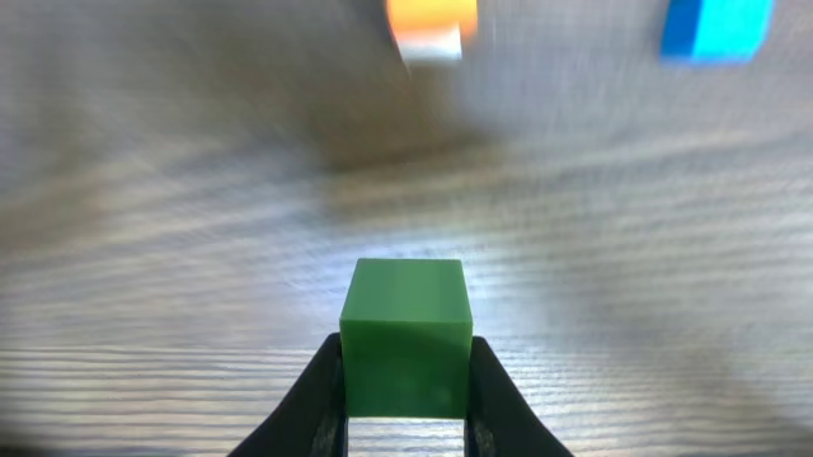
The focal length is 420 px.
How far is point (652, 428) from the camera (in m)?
0.236
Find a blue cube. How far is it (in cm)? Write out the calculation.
Location: (715, 32)
Edges: (665, 31), (767, 31)
Span in pixels = 767 − 665 = 102 px
Actual span ≈ 4.0 cm
Distance from the camera = focal length × actual span / span in pixels = 420 × 4.0 / 102 = 16.5 cm
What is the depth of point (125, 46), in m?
0.170
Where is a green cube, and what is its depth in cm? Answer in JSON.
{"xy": [404, 324], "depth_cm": 7.6}
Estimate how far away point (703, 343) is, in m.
0.219
